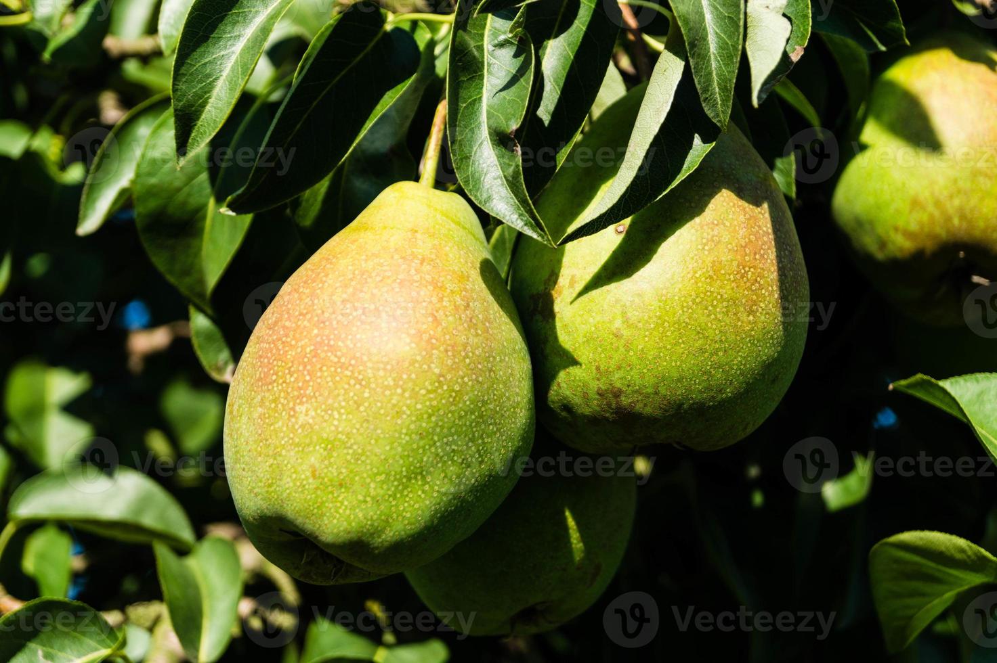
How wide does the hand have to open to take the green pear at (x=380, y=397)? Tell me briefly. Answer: Something like 6.6cm.
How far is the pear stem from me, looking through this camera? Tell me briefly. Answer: About 36.9cm from the camera.
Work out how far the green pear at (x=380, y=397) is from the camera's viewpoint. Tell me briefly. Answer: 31.2cm or so.
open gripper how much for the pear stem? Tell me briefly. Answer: About 0.4cm, judging by the image.
